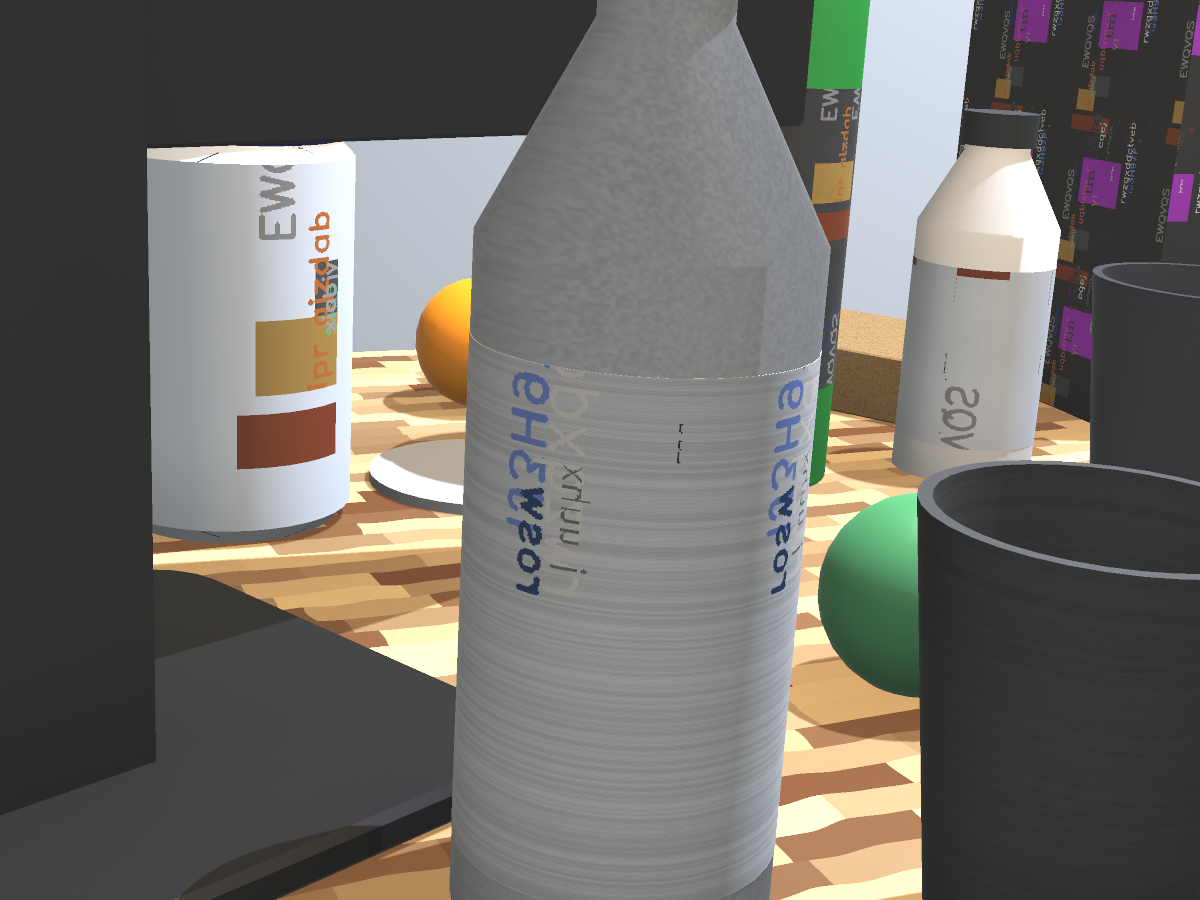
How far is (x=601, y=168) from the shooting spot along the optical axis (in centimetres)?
29.3

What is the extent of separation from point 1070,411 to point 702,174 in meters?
0.557

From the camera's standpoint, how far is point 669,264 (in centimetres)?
28.7

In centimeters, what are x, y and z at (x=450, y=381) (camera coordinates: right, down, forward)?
(-6.6, -3.0, 73.3)

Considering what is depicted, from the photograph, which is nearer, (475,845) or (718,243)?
(718,243)

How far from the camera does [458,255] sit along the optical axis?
3.682 meters

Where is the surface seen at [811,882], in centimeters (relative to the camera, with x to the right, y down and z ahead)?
(4.6, 9.5, 36.5)

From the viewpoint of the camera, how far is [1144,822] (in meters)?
0.305

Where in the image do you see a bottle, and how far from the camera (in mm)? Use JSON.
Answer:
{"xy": [978, 304], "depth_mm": 658}

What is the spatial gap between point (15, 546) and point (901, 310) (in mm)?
3219

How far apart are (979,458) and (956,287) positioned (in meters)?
0.070

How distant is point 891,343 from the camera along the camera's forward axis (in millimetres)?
797

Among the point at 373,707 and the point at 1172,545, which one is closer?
the point at 1172,545

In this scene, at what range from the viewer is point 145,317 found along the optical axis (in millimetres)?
353

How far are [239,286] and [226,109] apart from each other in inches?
5.81

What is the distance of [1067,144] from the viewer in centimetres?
80.2

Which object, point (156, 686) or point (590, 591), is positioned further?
point (156, 686)

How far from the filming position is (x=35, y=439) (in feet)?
1.115
